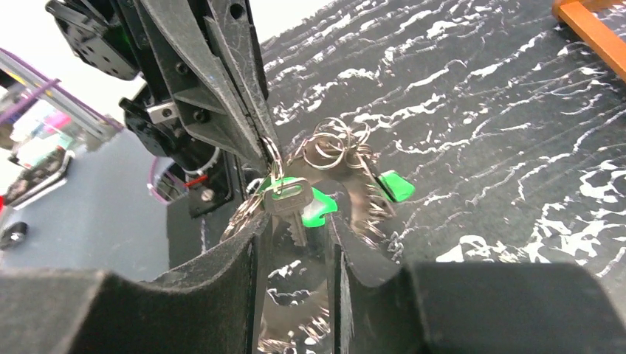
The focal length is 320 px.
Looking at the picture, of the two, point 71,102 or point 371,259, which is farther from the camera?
point 71,102

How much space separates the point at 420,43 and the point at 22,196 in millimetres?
845

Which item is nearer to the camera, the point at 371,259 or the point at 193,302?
the point at 193,302

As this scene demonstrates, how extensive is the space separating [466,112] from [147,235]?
0.463m

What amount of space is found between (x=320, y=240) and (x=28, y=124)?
89.7 cm

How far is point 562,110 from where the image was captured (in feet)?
1.069

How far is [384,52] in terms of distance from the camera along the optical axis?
0.493 meters

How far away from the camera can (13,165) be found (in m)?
0.888

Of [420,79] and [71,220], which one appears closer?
[420,79]

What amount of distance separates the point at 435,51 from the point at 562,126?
199 mm

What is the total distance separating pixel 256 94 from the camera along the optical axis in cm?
15.4

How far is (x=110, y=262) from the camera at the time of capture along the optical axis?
0.470 m

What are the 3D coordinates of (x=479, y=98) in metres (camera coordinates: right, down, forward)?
(0.195, -0.096, 0.374)

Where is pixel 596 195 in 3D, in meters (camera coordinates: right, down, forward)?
(0.242, 0.013, 0.271)

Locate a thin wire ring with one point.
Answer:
(274,156)

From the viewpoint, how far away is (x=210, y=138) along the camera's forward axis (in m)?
0.187

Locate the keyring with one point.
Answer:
(377,211)

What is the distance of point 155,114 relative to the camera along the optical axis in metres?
0.198

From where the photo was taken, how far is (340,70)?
1.673ft
